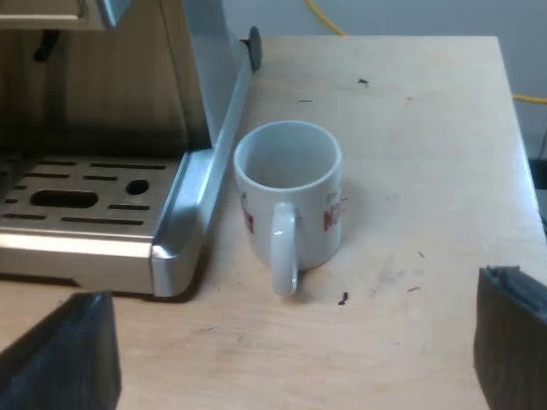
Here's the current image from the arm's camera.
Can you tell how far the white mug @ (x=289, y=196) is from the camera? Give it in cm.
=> Roughly 43.0 centimeters from the viewpoint.
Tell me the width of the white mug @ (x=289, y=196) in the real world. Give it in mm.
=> I'd say 77 millimeters.
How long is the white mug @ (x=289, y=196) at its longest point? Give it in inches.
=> I'd guess 5.5 inches.
